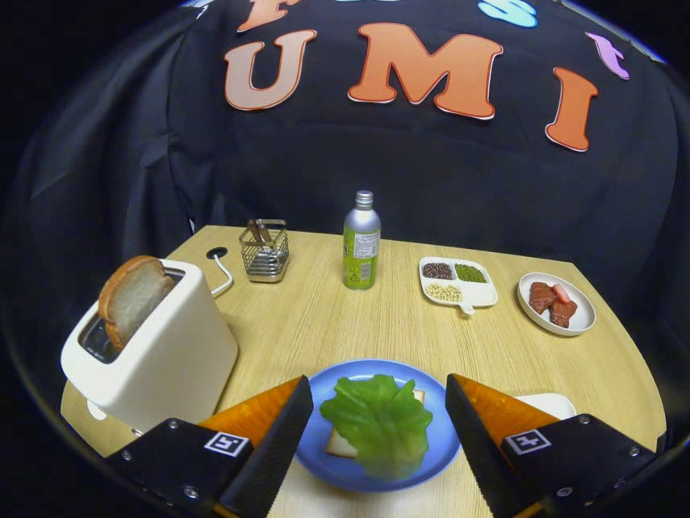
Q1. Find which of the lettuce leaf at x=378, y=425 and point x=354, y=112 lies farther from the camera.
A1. point x=354, y=112

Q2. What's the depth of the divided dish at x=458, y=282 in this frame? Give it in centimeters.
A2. 49.8

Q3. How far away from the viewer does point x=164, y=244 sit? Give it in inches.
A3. 32.4

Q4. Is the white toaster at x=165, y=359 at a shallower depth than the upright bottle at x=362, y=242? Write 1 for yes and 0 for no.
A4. 1

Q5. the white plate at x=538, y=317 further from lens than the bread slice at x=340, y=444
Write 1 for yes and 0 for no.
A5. 1

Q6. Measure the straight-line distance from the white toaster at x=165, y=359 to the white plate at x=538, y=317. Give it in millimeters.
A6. 561

